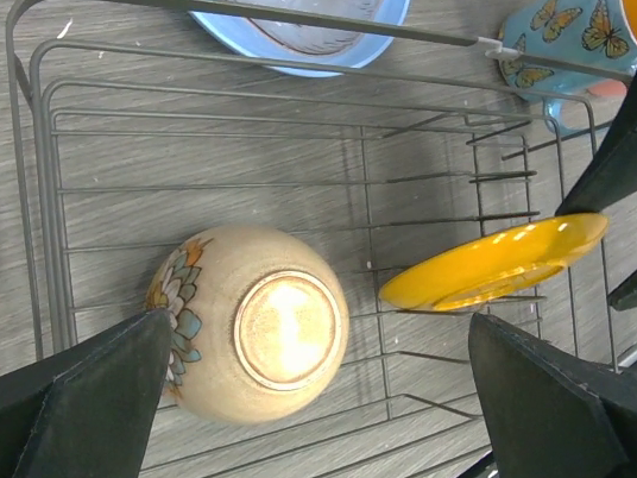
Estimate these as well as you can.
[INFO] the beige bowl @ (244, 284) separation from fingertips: 10.1 centimetres
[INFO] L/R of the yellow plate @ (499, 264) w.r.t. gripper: right
